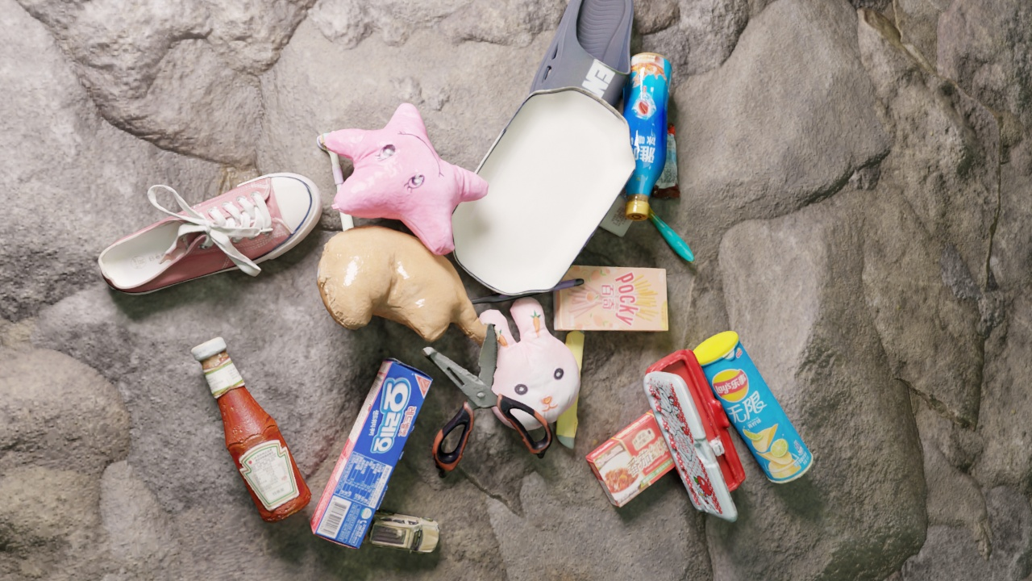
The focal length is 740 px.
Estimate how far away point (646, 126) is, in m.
0.93
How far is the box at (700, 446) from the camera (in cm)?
93.8
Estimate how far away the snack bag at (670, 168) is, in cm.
100.7
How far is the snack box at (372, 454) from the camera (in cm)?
84.2
